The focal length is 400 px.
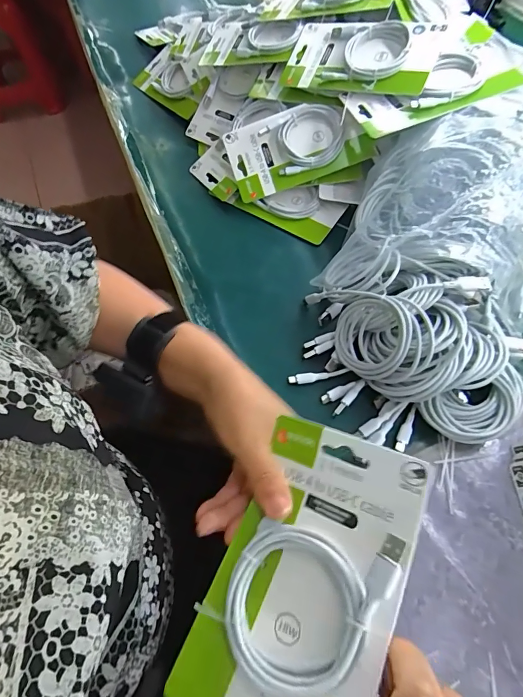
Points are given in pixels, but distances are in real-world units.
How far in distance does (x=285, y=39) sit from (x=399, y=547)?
1.999 feet

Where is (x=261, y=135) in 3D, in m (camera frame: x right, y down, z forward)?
(-0.004, -0.282, 0.507)

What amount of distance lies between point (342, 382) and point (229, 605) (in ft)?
0.779

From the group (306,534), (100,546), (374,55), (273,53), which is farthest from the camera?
(273,53)

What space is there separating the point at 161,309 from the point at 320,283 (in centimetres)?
19.5

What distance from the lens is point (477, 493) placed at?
0.388 m

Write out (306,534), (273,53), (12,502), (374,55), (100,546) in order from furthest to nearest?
1. (273,53)
2. (374,55)
3. (306,534)
4. (100,546)
5. (12,502)

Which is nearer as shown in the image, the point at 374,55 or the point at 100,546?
the point at 100,546

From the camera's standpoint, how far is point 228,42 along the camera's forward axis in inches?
21.83

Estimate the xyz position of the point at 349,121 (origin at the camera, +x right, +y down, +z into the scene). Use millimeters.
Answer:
(105, -285, 492)

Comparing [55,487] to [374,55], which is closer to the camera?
[55,487]

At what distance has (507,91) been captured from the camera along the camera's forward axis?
44.5cm

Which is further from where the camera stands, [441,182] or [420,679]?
[441,182]

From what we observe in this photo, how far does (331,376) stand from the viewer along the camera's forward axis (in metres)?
0.424

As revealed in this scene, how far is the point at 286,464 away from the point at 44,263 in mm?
236

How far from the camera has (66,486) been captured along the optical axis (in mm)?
213

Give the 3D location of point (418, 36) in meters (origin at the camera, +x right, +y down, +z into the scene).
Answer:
(0.179, -0.367, 0.466)

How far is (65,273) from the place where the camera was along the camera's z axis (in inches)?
12.46

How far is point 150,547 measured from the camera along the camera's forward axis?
0.396m

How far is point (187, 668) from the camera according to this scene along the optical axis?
0.240 metres

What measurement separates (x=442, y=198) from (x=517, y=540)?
1.032 feet

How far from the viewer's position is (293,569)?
0.860ft
